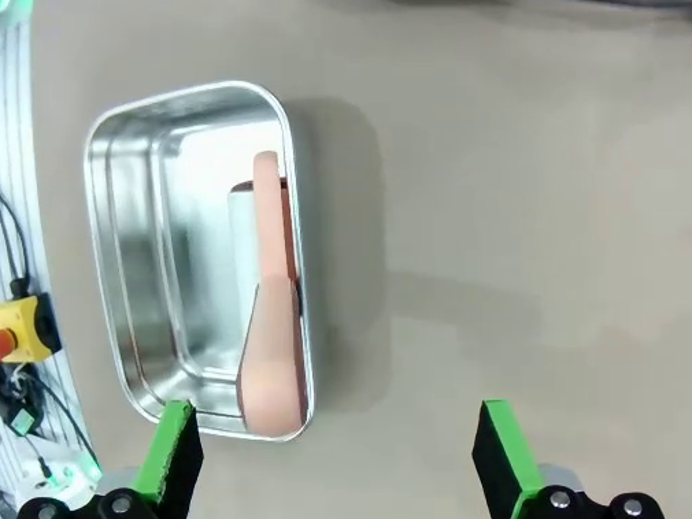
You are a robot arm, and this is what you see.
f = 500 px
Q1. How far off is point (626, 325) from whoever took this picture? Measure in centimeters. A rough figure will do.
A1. 24 centimeters

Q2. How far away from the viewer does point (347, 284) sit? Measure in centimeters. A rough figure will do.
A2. 28 centimeters

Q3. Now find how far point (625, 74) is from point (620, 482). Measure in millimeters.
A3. 239 millimeters

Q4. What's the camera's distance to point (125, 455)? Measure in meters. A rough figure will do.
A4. 0.37 meters

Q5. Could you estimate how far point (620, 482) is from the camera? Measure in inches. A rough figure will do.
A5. 10 inches

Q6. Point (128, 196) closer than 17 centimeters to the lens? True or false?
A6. false

